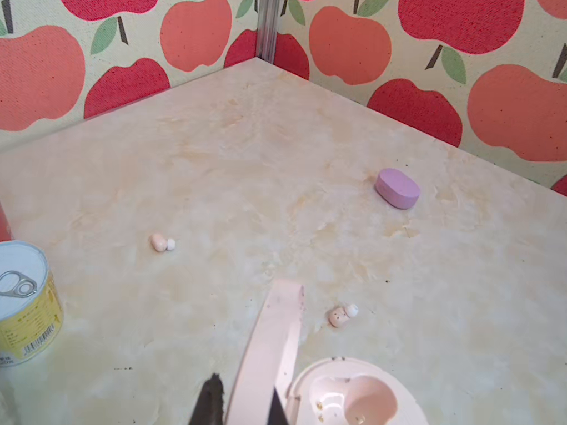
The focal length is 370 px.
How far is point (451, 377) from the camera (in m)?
0.332
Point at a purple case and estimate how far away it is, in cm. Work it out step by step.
Location: (396, 188)
Opposite edges: (378, 175), (415, 202)
Apparent size = √((415 - 378)² + (202 - 175)²) = 46 px
Real size ≈ 5.8 cm
Distance from the camera = focal length × real size / apparent size = 370 × 5.8 / 46 = 46.7 cm
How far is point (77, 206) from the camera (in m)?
0.451
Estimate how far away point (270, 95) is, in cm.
72.0
